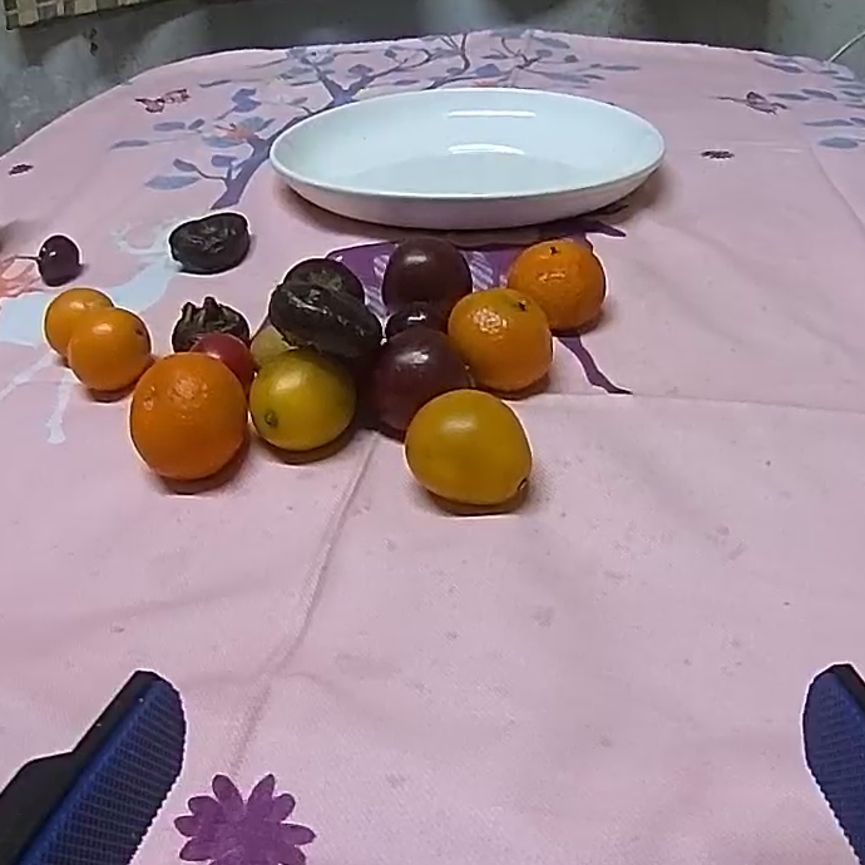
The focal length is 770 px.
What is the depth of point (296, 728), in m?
0.18
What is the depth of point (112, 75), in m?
1.28
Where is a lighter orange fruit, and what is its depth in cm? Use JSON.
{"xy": [70, 304], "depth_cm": 32.4}
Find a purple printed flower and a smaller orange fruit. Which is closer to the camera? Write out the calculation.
Purple printed flower: at (245, 841), depth ≈ 15.5 cm
Smaller orange fruit: at (558, 275), depth ≈ 32.9 cm
Comparison: 15.5 < 32.9
Closer to the camera: purple printed flower
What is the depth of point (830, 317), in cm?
34.7
